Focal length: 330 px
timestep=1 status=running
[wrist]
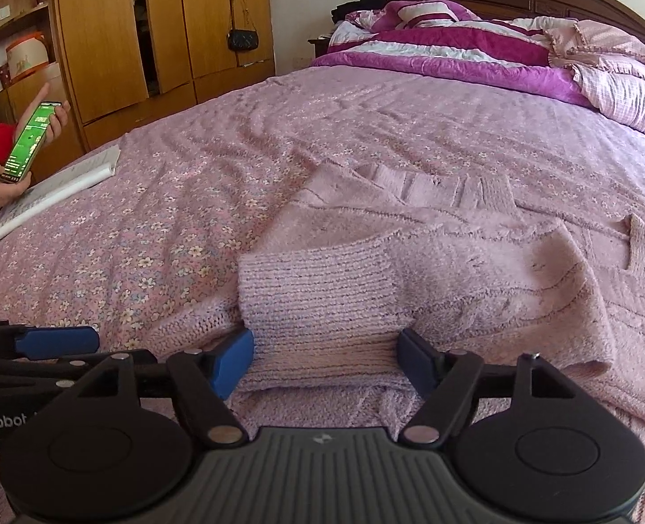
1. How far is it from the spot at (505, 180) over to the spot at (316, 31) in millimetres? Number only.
2355
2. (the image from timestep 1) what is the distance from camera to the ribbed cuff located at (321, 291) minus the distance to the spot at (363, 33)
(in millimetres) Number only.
-1377
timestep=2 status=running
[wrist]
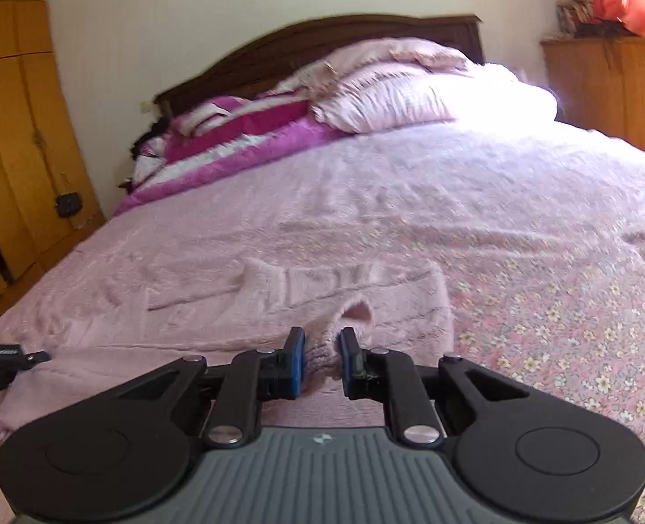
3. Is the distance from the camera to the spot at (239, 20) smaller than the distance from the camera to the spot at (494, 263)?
Nope.
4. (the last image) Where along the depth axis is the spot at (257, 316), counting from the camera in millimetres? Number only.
277
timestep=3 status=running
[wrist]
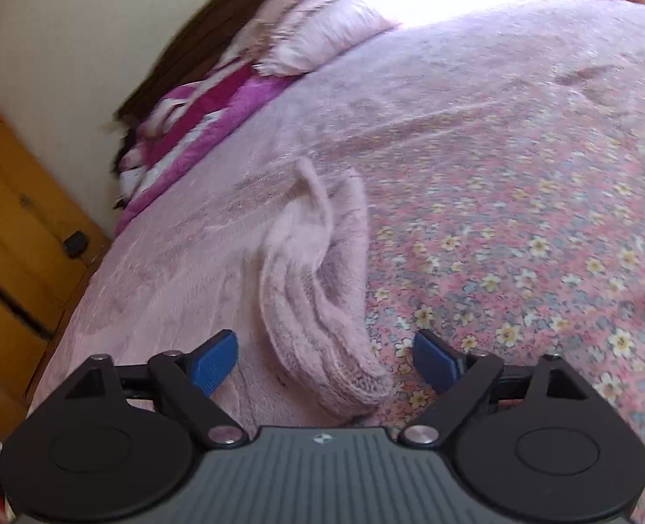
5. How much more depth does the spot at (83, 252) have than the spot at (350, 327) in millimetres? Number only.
1997
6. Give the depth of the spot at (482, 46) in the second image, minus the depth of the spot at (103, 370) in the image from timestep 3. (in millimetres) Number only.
1510
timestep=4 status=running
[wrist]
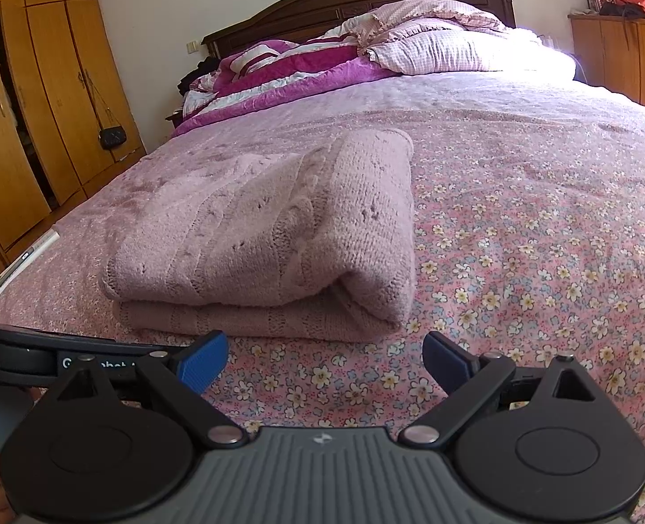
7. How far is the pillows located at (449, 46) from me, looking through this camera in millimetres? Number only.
1079
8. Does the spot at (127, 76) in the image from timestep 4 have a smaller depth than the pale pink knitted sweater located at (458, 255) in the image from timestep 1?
Nope.
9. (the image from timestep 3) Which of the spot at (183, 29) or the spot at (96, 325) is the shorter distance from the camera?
spot at (96, 325)
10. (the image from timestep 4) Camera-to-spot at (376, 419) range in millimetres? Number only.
145
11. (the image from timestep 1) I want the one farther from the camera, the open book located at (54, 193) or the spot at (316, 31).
spot at (316, 31)
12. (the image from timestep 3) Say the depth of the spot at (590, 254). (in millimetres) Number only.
119
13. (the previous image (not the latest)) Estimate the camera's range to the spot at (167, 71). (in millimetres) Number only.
1664
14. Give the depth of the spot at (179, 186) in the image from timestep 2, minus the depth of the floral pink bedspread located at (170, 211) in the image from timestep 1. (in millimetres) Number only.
895
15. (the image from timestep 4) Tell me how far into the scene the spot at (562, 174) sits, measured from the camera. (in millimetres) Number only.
287
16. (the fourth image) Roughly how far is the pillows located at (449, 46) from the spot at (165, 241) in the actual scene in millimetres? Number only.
1373
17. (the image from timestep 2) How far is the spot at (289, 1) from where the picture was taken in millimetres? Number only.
1562
